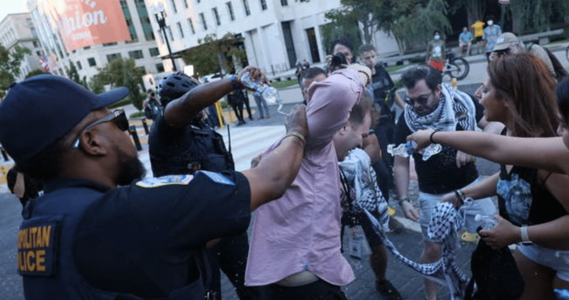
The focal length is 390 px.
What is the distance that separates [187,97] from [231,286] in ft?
8.24

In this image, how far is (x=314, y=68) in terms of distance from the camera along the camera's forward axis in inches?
146

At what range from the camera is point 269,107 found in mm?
16406

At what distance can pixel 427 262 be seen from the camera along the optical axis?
2883 mm

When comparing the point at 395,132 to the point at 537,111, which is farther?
the point at 395,132

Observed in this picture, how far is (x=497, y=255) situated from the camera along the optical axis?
2.03m

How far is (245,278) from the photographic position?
206cm

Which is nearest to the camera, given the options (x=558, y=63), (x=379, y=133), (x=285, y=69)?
(x=558, y=63)

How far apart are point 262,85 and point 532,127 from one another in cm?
135

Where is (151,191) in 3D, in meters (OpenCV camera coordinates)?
(-0.40, 0.12, 1.18)

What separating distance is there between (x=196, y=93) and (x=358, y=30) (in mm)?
27565

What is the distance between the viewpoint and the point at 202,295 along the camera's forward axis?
1.32 m

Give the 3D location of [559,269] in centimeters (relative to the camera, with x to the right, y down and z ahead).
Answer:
(134, 58, 193)

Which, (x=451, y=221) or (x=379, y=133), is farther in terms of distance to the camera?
(x=379, y=133)

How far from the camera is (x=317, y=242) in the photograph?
6.39ft

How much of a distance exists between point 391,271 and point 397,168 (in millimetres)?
1004

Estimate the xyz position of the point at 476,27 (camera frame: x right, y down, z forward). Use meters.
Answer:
(10.19, -6.49, 20.94)

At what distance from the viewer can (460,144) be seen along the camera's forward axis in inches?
77.9

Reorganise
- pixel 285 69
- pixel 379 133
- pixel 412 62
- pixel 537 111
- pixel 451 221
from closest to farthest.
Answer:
pixel 537 111
pixel 451 221
pixel 379 133
pixel 412 62
pixel 285 69

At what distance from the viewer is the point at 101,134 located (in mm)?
1307

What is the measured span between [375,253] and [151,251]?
2.36 metres

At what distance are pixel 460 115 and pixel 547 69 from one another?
107 centimetres

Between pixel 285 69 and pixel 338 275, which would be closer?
pixel 338 275
